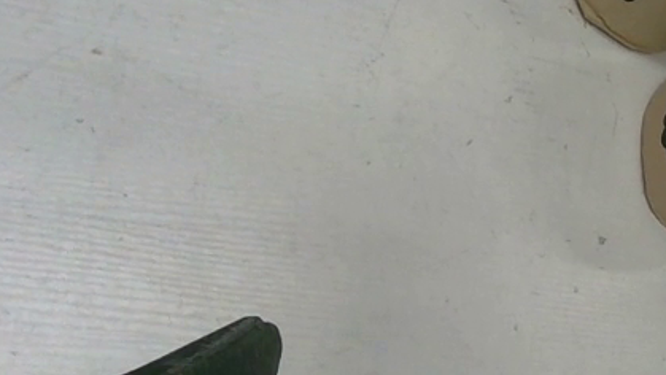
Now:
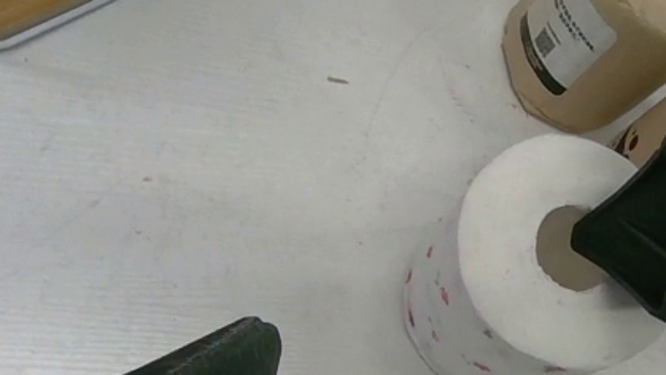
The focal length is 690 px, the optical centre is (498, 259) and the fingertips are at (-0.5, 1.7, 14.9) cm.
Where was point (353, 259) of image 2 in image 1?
[358, 183]
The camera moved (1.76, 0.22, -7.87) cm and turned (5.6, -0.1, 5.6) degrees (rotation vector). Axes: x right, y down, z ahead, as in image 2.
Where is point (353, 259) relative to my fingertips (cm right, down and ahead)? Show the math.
Same point in image 1: (358, 183)
Lens distortion: small
Without the rotation = (358, 183) rotated by (-5.6, 0.1, -5.6) degrees = (357, 265)
Parallax in y = 265 − 259 = 6 px, too small to triangulate
Depth ≈ 38.6 cm
Right of the camera = (x − centre x) × depth ÷ focal length = (353 − 498) × 38.6 ÷ 690 = -8.1 cm
Down from the camera = (y − centre y) × depth ÷ focal length = (259 − 259) × 38.6 ÷ 690 = 0.0 cm
Offset = (right, down, depth) − fingertips = (-8.1, 0.0, 38.6) − (-0.5, 1.7, 14.9) = (-7.6, -1.7, 23.7) cm
Would closing now pinch that exact spot? no
